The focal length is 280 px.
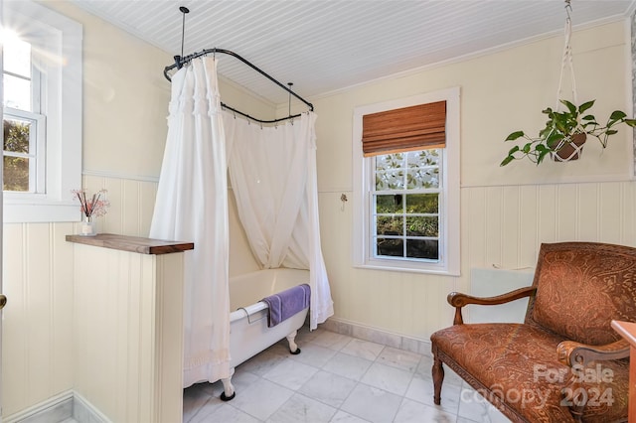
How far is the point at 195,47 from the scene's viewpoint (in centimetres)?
217

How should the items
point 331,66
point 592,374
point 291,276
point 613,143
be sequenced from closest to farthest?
point 592,374 → point 613,143 → point 331,66 → point 291,276

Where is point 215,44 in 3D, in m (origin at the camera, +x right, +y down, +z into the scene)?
(-0.79, -1.29, 2.13)

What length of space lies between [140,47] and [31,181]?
1164 mm

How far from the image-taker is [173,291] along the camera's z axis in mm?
1321

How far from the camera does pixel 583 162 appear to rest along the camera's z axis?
1.90 metres

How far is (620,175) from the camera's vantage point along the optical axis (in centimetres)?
180

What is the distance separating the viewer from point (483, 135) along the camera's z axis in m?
2.22

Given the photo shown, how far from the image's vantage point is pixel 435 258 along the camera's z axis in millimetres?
2465

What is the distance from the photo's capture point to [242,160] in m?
2.66

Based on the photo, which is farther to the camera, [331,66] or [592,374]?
[331,66]

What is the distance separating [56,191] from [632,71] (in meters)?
3.67

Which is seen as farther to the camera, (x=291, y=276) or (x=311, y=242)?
(x=291, y=276)

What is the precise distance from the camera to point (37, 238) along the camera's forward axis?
1564 mm

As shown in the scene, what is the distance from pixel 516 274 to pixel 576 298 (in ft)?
1.50

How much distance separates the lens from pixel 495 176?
217 cm

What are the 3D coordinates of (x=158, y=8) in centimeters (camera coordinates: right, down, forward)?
(-101, -129, 175)

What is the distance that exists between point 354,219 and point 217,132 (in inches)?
60.7

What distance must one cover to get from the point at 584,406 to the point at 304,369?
1650 mm

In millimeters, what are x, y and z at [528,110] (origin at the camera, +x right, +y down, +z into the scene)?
(1575, -756, 2066)

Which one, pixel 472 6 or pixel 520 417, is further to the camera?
pixel 472 6

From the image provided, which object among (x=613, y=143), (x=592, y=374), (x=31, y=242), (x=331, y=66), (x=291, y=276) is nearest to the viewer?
(x=592, y=374)

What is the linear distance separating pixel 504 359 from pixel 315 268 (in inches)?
57.1
